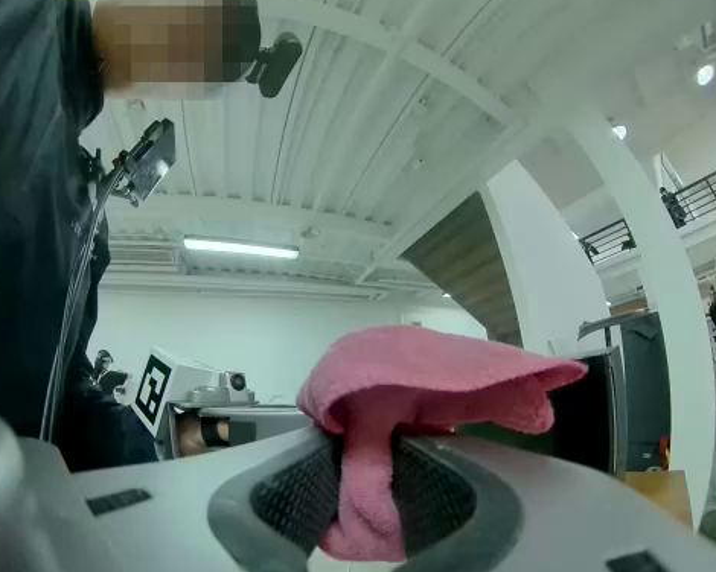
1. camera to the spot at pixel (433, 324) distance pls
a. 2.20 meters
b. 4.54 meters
b.
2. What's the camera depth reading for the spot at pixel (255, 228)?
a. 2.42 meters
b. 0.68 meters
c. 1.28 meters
a.
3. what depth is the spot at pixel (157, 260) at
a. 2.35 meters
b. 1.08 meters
a.
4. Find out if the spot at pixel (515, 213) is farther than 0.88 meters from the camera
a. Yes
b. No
a.
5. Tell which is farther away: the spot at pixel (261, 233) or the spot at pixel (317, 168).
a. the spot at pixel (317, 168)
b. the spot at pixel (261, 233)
b.
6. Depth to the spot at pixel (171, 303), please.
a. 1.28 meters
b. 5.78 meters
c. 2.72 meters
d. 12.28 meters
c.
